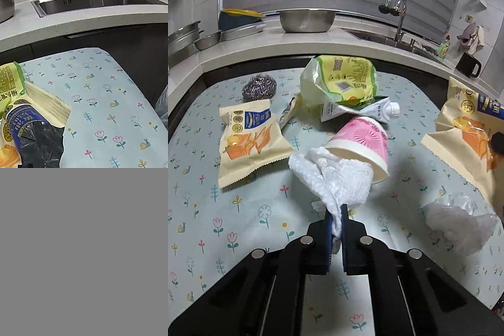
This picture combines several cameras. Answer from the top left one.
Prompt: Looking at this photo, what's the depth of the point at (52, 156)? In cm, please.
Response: Its depth is about 13.3 centimeters.

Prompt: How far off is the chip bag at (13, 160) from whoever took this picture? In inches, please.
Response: Approximately 4.8 inches.

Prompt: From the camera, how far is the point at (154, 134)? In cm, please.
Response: The depth is 27.5 centimeters.

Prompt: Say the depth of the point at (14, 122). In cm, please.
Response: Somewhere near 12.8 centimeters.

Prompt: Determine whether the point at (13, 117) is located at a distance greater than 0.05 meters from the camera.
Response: yes

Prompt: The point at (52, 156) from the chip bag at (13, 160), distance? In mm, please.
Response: 32 millimeters

